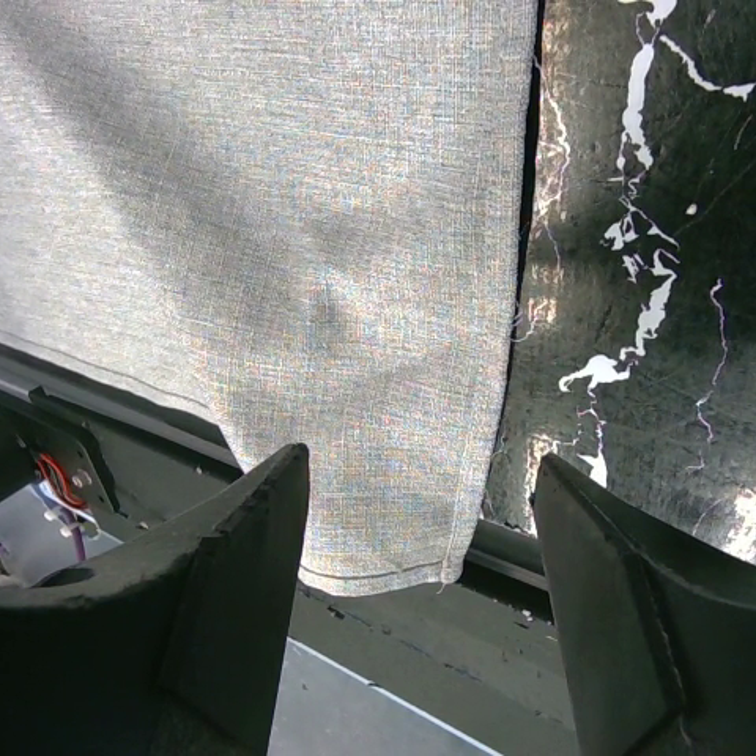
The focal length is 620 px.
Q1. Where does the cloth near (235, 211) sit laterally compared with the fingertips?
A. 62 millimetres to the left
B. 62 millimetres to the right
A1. A. 62 millimetres to the left

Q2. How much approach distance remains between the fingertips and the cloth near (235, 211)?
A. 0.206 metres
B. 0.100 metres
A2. B. 0.100 metres

